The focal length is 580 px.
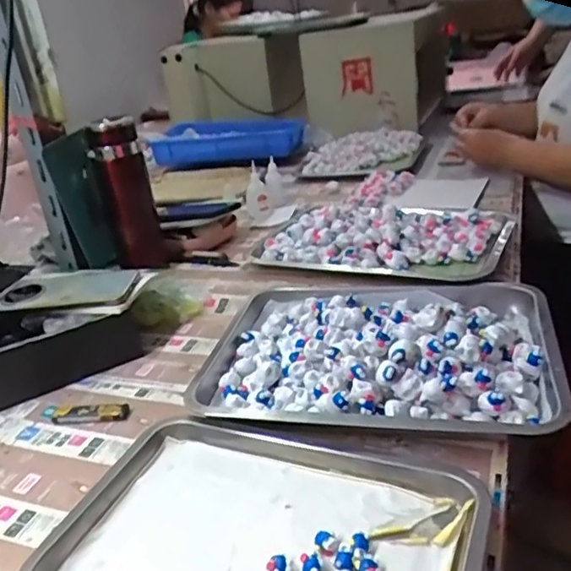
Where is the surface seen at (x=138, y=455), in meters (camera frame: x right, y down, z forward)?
(-0.131, 0.152, 0.519)

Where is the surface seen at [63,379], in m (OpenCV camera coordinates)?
(-0.254, 0.108, 0.669)

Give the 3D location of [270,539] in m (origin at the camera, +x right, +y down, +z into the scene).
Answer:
(-0.011, 0.195, 0.449)

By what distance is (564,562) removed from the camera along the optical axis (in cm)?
110.6

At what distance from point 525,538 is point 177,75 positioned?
129.6 centimetres

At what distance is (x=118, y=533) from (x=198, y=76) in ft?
4.002

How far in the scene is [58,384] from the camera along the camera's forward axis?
668 mm

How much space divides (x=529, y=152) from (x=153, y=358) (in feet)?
2.059

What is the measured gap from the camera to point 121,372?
688mm

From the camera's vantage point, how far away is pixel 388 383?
527 mm

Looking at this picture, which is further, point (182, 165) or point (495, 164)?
point (182, 165)

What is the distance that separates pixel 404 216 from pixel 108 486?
1.669 ft

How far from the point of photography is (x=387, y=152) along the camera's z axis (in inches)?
45.09

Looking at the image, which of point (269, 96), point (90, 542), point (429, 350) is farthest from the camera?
point (269, 96)

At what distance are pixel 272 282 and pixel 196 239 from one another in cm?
17.7

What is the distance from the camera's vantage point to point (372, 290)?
2.266 feet

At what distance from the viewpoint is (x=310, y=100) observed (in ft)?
4.624

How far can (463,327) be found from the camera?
561 millimetres

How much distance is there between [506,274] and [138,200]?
498 mm

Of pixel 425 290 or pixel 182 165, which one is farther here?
pixel 182 165

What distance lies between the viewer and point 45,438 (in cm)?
59.3

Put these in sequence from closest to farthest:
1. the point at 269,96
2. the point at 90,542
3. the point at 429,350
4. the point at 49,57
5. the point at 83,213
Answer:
the point at 90,542
the point at 429,350
the point at 49,57
the point at 83,213
the point at 269,96
